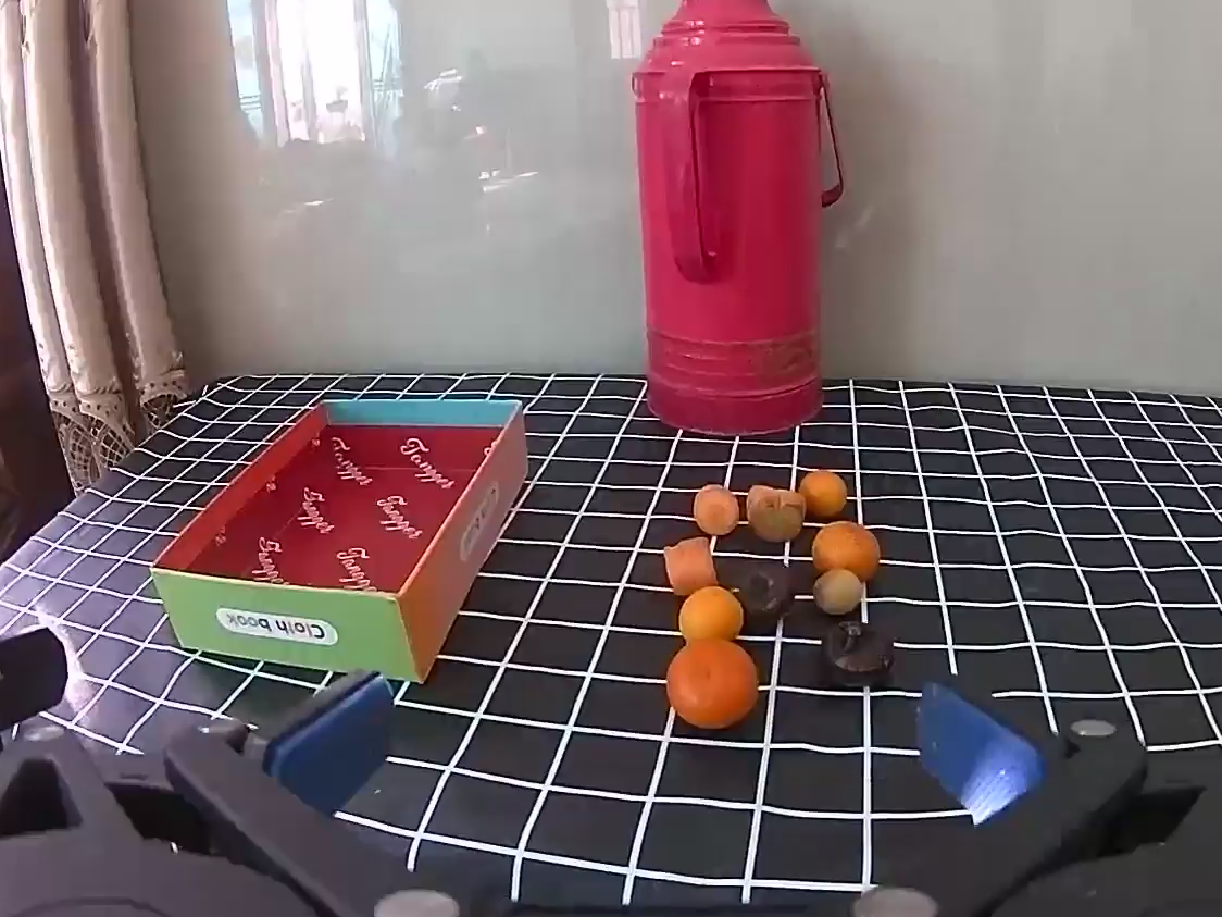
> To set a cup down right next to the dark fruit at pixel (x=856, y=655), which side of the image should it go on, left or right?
Right.
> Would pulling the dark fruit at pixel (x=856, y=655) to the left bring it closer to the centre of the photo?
Yes.
